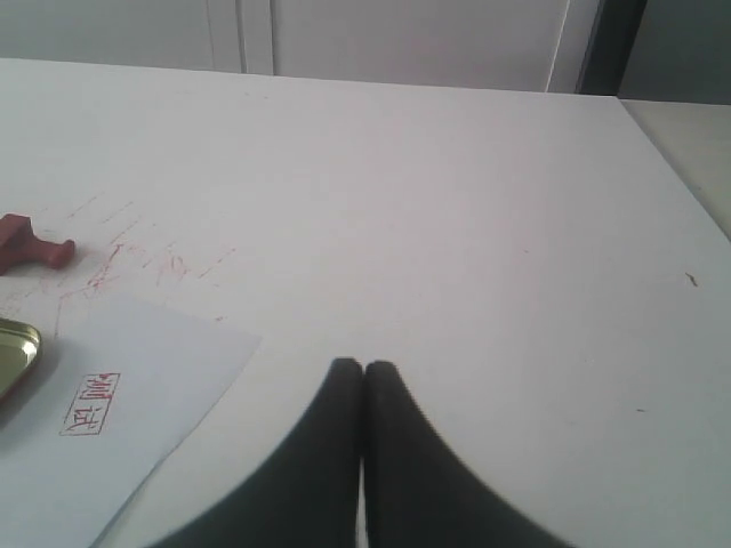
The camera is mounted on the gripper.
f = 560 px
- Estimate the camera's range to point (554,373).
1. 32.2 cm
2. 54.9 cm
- 1
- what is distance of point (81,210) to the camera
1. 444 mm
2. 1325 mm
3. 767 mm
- 1
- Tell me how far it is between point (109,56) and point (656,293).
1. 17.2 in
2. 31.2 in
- 2
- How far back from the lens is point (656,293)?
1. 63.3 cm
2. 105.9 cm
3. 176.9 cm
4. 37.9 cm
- 4
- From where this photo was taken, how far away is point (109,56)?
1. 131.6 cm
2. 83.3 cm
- 2
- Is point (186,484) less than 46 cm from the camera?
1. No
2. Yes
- 2
